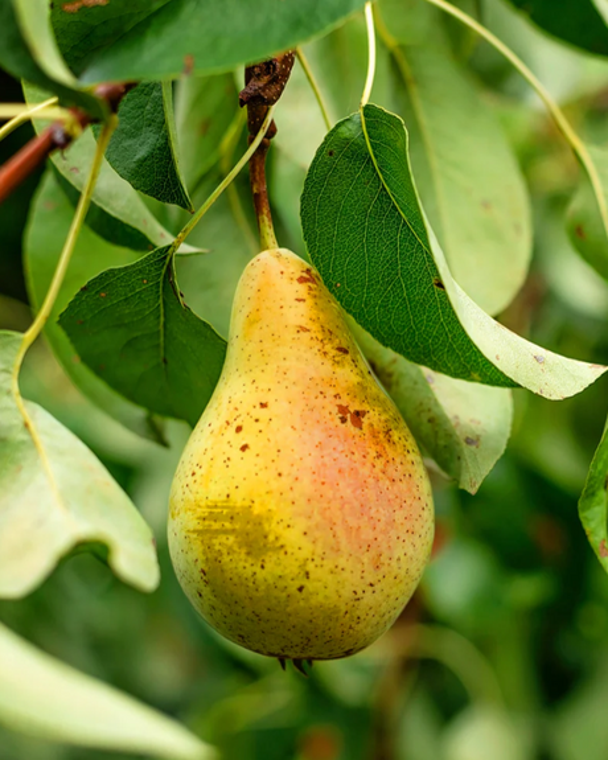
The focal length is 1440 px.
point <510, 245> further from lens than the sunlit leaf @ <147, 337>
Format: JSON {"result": true}
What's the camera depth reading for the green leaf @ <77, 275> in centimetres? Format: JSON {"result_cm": 44.4}
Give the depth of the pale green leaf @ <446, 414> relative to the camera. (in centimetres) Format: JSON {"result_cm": 34.8}
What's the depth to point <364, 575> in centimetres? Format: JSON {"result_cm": 31.0}
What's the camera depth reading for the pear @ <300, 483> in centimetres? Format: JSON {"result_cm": 30.7}
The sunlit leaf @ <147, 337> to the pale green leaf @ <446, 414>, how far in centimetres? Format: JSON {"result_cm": 7.7}
